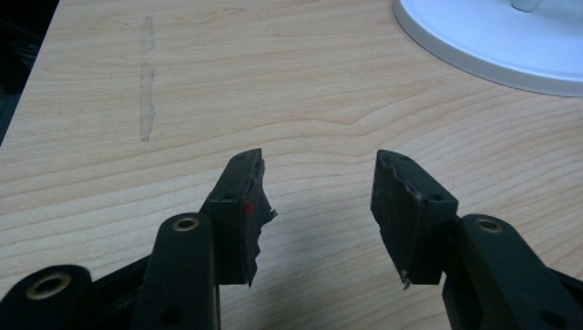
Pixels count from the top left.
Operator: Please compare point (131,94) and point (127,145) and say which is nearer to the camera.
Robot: point (127,145)
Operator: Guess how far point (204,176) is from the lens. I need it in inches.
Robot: 6.3
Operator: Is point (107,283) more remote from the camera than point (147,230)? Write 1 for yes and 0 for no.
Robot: 0
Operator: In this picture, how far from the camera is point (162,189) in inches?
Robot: 6.1
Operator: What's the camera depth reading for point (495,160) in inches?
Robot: 6.6
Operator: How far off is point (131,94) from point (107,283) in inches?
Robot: 6.6
